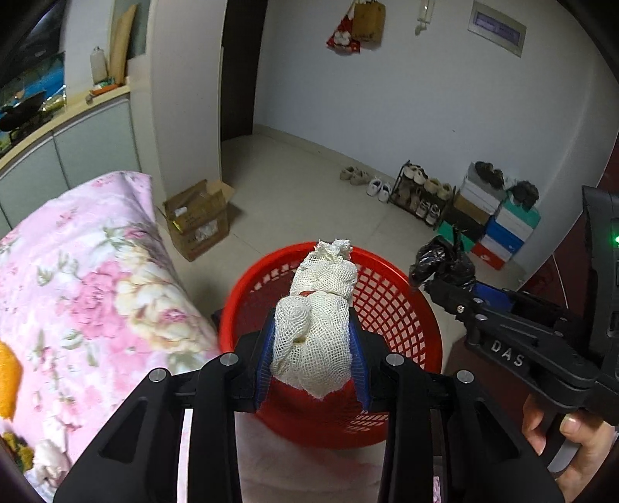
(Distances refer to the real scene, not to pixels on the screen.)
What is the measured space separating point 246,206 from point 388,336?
4.040ft

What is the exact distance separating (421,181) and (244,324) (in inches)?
60.32

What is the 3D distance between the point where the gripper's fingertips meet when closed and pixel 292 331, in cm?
3.5

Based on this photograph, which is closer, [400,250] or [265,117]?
[400,250]

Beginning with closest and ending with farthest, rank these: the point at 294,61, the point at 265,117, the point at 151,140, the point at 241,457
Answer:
the point at 241,457
the point at 151,140
the point at 294,61
the point at 265,117

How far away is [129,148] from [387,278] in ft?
3.902

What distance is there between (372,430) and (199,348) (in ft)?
0.484

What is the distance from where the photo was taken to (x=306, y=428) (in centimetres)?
13.7

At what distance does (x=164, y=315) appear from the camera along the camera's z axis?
16.3 cm

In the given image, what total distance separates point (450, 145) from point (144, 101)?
175.7 centimetres

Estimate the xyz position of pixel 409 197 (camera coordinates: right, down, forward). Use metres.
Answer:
(0.696, -0.415, 1.514)

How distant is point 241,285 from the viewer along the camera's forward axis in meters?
0.210

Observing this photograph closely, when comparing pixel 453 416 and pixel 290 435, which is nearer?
pixel 453 416

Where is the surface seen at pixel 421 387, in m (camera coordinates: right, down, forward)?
(0.034, 0.039, 0.059)

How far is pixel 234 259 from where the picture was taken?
1.075 m

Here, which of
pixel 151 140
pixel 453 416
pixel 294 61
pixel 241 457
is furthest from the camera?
pixel 294 61

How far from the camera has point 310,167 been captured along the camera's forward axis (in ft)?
5.813

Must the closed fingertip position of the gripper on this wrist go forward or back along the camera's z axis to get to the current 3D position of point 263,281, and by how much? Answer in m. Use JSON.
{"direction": "forward", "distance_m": 0.106}

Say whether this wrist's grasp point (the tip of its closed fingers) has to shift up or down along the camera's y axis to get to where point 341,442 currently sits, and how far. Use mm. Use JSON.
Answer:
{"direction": "down", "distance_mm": 97}

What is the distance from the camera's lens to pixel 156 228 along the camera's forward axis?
0.995ft

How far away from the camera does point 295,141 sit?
2013 millimetres

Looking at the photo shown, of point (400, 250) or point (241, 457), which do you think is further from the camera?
point (400, 250)

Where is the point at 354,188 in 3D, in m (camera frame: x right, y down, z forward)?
(0.328, -0.498, 1.658)

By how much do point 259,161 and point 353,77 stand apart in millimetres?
998

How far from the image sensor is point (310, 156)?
190.2 cm

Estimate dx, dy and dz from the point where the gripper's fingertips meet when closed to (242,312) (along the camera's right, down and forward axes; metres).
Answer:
(-0.060, 0.016, 0.078)

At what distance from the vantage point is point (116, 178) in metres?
0.279
